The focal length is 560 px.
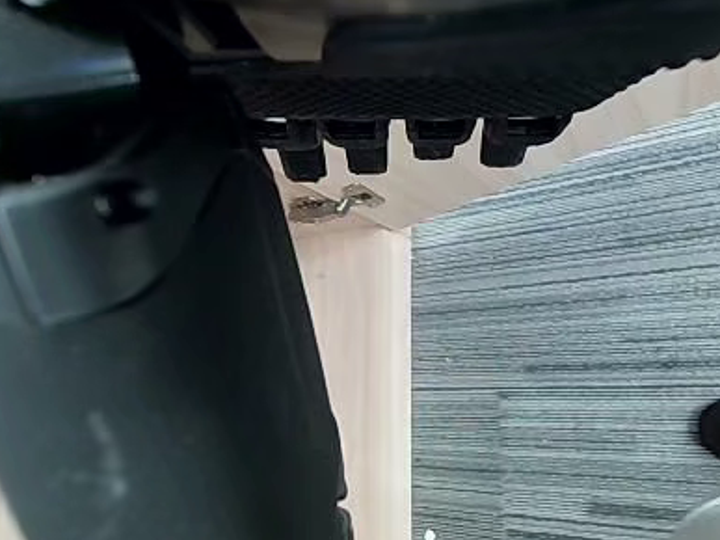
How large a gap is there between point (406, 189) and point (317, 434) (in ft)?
1.784

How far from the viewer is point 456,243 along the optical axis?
2.334 ft

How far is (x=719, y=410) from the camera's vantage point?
19.79 inches

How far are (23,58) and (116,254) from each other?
1.8cm

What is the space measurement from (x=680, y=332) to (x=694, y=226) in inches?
4.36

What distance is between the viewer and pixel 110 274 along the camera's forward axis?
50 mm

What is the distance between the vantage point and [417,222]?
74.9cm

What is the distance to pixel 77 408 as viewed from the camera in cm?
5.4

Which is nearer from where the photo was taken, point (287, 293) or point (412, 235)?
point (287, 293)

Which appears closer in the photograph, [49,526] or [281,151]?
[49,526]

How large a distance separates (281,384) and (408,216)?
618mm

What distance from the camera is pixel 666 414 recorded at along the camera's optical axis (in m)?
0.537

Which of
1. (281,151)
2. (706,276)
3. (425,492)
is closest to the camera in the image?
(281,151)

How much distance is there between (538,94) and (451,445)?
2.118ft

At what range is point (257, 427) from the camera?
6.2 cm

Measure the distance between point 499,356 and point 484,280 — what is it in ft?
0.312

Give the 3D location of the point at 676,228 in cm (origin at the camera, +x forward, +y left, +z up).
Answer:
(56.3, -33.0, 4.4)

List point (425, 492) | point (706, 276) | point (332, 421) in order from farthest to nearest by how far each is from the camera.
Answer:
point (425, 492) → point (706, 276) → point (332, 421)

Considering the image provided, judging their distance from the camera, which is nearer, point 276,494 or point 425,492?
point 276,494

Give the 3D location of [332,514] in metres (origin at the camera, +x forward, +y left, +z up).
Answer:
(0.077, 0.004, -0.034)

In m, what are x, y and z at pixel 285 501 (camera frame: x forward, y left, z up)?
(0.066, 0.009, -0.027)

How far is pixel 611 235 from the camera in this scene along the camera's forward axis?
0.600m

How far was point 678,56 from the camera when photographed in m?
0.059
